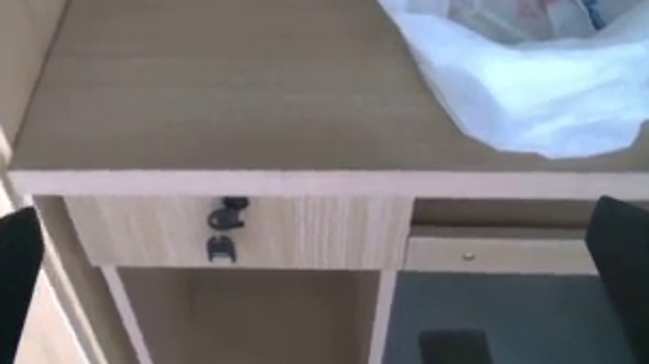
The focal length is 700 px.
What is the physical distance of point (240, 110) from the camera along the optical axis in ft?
1.887

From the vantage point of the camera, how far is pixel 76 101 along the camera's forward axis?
573 mm

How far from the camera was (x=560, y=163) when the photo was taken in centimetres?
54.4

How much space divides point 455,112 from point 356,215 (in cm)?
11.1

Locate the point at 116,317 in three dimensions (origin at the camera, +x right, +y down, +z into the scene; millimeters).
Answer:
(-233, 153, 765)

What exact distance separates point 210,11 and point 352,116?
7.38 inches

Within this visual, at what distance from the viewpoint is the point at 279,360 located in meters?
1.030

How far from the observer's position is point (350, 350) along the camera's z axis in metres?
1.048

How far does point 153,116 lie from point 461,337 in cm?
79.3

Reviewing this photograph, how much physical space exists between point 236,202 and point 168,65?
0.143m

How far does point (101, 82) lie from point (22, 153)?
9.6 centimetres

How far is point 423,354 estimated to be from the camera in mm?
1174

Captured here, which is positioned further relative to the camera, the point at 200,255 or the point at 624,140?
the point at 200,255

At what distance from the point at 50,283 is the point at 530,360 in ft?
2.753

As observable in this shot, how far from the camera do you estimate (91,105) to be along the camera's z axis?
1.868 ft

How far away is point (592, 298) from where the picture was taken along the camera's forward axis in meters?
1.280

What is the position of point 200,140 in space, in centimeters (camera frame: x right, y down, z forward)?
(-9.7, -3.2, 55.0)

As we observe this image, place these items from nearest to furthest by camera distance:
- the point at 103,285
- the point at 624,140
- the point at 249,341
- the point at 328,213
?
the point at 624,140
the point at 328,213
the point at 103,285
the point at 249,341

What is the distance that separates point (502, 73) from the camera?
51.8 cm

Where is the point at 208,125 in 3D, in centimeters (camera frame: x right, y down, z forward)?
(-9.2, -4.4, 56.2)

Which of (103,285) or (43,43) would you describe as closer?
(43,43)

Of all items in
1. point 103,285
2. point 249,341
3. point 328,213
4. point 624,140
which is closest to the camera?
point 624,140
